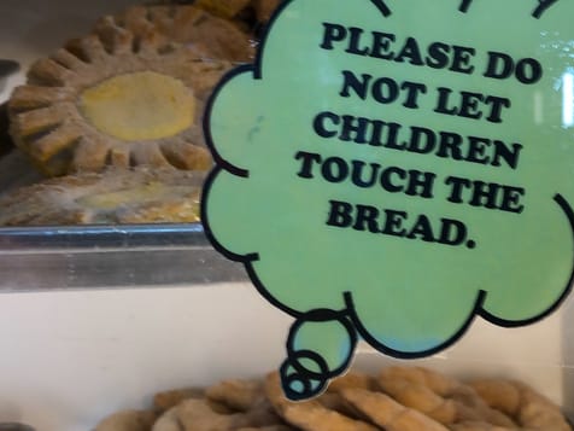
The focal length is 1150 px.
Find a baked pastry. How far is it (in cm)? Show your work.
Position in the image: (115, 103)
Opposite edges: (11, 117), (228, 67)
Size in pixels = √((228 - 11)² + (117 - 67)²) = 223 px
True size ≈ 11.0 cm
Distance from the camera = focal length · true size / size in pixels = 1150 · 11.0 / 223 = 56.7 cm
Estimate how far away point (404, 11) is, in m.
0.409
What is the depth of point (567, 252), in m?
0.420
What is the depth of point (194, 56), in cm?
57.1
